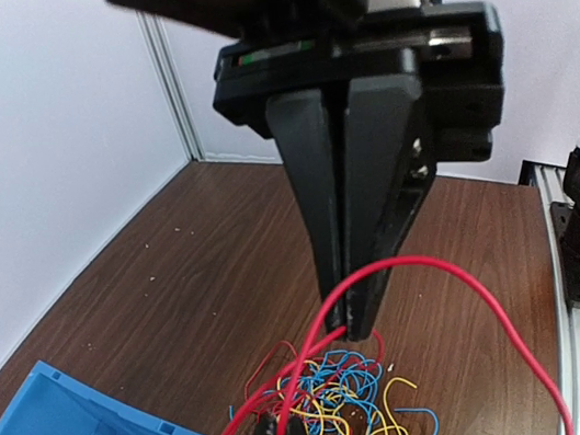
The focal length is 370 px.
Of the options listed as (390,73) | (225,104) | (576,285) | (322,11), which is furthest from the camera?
(576,285)

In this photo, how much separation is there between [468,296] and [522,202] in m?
0.220

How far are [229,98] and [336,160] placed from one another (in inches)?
1.63

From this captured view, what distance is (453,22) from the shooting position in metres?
0.092

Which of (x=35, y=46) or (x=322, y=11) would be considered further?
(x=35, y=46)

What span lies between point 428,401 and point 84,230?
60.6 centimetres

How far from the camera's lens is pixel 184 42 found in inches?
26.93

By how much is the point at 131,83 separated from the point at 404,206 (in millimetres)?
693

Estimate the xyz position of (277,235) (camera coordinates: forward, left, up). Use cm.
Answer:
(54.5, 1.8, -2.6)

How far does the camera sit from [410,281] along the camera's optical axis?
16.79 inches

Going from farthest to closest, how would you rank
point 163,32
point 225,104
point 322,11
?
point 163,32 > point 225,104 > point 322,11

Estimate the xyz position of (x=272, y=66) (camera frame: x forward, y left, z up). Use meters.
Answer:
(0.112, 0.005, 0.049)

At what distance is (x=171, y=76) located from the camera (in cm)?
73.3

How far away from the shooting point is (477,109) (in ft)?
0.367

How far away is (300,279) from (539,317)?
0.977 ft

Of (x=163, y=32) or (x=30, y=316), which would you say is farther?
(x=163, y=32)

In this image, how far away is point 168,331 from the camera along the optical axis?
0.432 metres

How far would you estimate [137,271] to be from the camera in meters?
0.540

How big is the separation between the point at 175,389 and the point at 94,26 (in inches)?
24.70

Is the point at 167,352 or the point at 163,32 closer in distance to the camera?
the point at 167,352

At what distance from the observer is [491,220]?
479 mm

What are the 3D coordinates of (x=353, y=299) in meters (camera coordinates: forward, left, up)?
(0.105, -0.019, -0.024)

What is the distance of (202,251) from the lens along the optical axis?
21.52 inches
